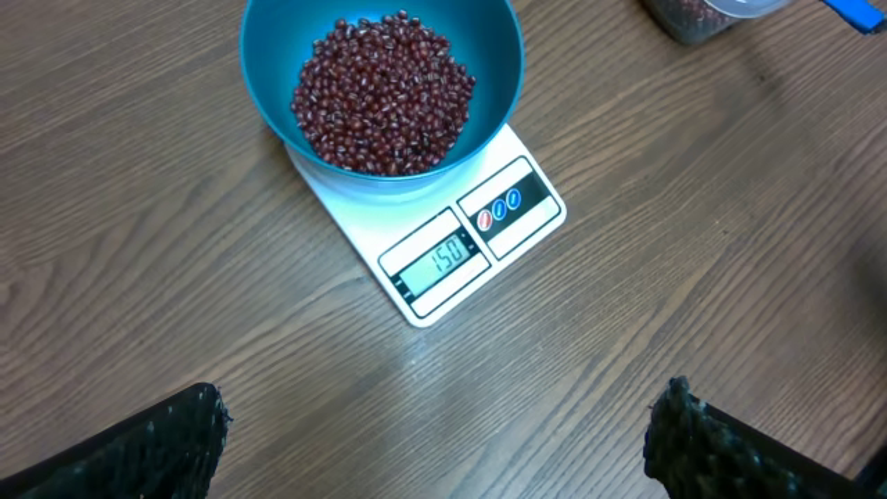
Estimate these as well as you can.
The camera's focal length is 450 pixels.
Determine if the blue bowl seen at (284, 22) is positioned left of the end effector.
yes
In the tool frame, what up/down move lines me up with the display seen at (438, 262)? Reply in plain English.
The up/down move of the end effector in its own frame that lines it up with the display seen at (438, 262) is 8.1 centimetres down.
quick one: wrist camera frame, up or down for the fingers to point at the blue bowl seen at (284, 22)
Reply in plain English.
It has to go up to point at the blue bowl seen at (284, 22).
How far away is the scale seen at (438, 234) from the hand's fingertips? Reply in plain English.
Close to 24.1 centimetres.
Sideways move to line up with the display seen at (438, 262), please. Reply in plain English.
Best guess: 0.5 centimetres left.
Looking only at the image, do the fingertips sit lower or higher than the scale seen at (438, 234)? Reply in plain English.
The fingertips are lower in the image.
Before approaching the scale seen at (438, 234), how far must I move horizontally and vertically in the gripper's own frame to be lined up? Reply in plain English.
Aligning the claw with the scale seen at (438, 234) in gripper coordinates takes 0.5 centimetres left and 6.3 centimetres down.
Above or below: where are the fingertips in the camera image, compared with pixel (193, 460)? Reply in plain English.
In the camera image, the fingertips are above pixel (193, 460).
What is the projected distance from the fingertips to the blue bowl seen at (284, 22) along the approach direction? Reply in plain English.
Something like 25.0 centimetres.
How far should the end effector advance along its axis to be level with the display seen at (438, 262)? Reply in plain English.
22.2 centimetres in the pointing direction.
